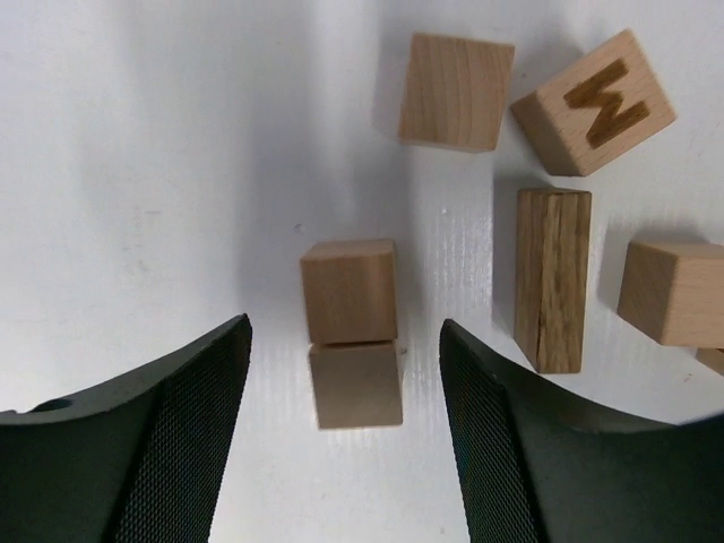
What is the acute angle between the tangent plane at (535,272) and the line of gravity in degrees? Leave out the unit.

4

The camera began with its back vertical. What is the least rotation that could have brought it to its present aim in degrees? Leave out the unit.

76

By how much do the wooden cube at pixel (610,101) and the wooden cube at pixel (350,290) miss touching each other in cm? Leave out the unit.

5.7

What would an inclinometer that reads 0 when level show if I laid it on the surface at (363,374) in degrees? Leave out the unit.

4

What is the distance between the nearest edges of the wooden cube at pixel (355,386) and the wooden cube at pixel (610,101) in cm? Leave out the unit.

7.6

